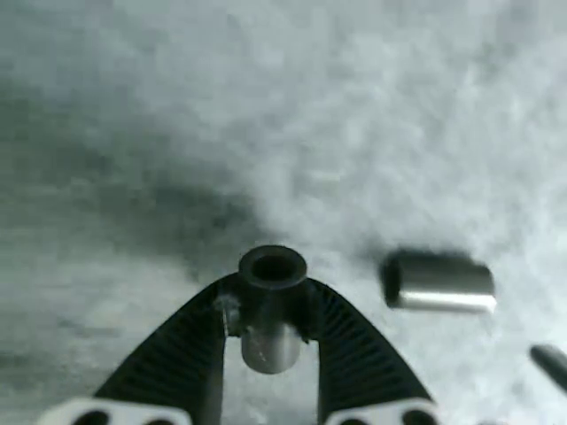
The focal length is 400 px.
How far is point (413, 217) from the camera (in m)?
0.127
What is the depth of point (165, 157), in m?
0.106
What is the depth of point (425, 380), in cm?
18.5
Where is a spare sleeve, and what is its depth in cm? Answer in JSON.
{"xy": [438, 283], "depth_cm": 12.8}
